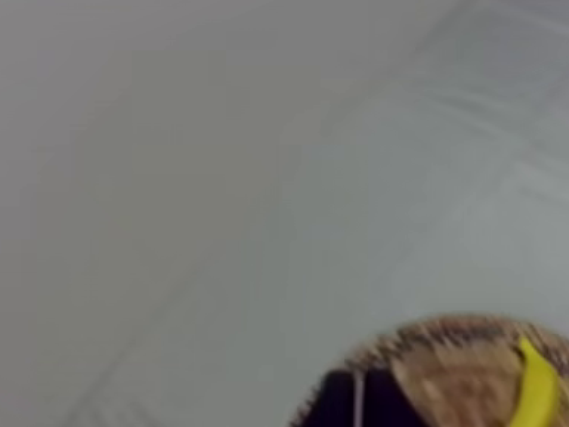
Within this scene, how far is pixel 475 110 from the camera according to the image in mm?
669

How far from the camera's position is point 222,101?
55.1 centimetres

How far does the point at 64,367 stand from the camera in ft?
1.718

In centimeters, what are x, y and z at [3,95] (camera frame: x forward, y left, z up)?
(40.7, 22.3, 9.4)

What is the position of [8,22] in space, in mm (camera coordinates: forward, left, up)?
(388, 216, 148)

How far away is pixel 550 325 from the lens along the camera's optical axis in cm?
48.6

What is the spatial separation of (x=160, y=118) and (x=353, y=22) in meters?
0.252

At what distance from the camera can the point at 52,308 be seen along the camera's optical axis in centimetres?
49.7

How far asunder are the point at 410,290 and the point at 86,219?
12.81 inches

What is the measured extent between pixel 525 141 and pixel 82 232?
0.481 m

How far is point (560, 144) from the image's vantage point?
58.6 cm

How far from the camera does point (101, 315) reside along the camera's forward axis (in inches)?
21.14

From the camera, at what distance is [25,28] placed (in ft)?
1.311

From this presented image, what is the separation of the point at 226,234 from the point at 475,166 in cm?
28.9

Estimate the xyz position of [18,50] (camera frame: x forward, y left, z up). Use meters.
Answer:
(0.402, 0.211, 0.128)

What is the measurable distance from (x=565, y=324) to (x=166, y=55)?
1.449 ft

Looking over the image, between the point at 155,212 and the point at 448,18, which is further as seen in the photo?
the point at 448,18

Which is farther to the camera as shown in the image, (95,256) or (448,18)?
(448,18)

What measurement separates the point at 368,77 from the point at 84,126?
1.127ft

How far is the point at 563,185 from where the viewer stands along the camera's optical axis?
1.828ft

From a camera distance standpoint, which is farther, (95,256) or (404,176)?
(404,176)
